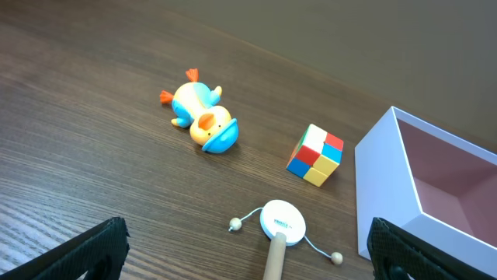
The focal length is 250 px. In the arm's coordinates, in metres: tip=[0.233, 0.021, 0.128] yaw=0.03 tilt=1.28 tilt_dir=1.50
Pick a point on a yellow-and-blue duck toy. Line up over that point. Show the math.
Yellow-and-blue duck toy: pixel (207, 119)
Where the gripper would land: below the image
Error right in the image: about -0.017 m
Error up in the image: about 0.177 m
Image right, in the arm's axes = (cos(yaw), sin(yaw)) = (cos(0.03), sin(0.03)) = (1.000, 0.030)
Image up, in the arm's axes = (-sin(yaw), cos(yaw)) = (-0.030, 1.000)
Move = error right * image right + error up * image up = -0.017 * (1.000, 0.030) + 0.177 * (-0.030, 1.000) = (-0.022, 0.176) m
Target = tip + move = (0.233, 0.021) + (-0.022, 0.176) = (0.211, 0.197) m
Length of the move = sqrt((-0.022)^2 + 0.176^2) = 0.177 m
Lined up before the move (within 0.02 m)? 0.177 >= 0.02, so no
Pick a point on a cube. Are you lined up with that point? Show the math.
Cube: pixel (316, 155)
Where the gripper would land: below the image
Error right in the image: about 0.117 m
Error up in the image: about 0.162 m
Image right, in the arm's axes = (cos(yaw), sin(yaw)) = (cos(0.03), sin(0.03)) = (1.000, 0.030)
Image up, in the arm's axes = (-sin(yaw), cos(yaw)) = (-0.030, 1.000)
Move = error right * image right + error up * image up = 0.117 * (1.000, 0.030) + 0.162 * (-0.030, 1.000) = (0.112, 0.166) m
Target = tip + move = (0.233, 0.021) + (0.112, 0.166) = (0.345, 0.187) m
Length of the move = sqrt(0.112^2 + 0.166^2) = 0.200 m
Lined up (within 0.02 m)? 0.200 >= 0.02, so no
